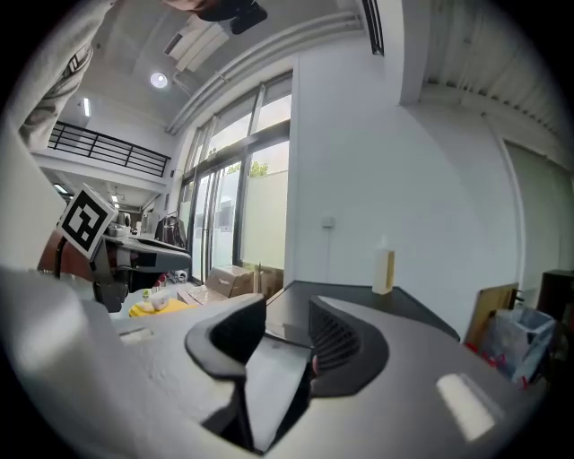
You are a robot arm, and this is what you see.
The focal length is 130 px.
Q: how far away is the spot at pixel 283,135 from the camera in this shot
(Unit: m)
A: 1.65 m.
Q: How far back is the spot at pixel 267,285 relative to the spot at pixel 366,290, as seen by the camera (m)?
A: 1.22 m.
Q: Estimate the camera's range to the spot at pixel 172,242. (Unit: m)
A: 2.33 m.
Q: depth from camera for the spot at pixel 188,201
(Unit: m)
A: 2.84 m.
